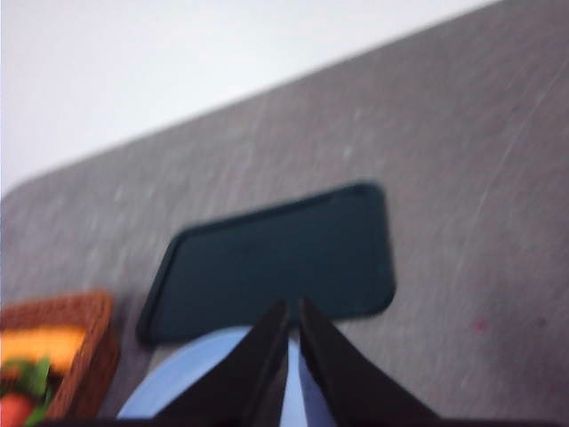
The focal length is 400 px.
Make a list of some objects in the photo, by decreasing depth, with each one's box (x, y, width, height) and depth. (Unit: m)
1. orange carrot: [0, 326, 85, 49], 0.385 m
2. green vegetable: [0, 358, 52, 69], 0.375 m
3. brown wicker basket: [0, 291, 119, 128], 0.348 m
4. light blue plate: [118, 327, 189, 100], 0.348 m

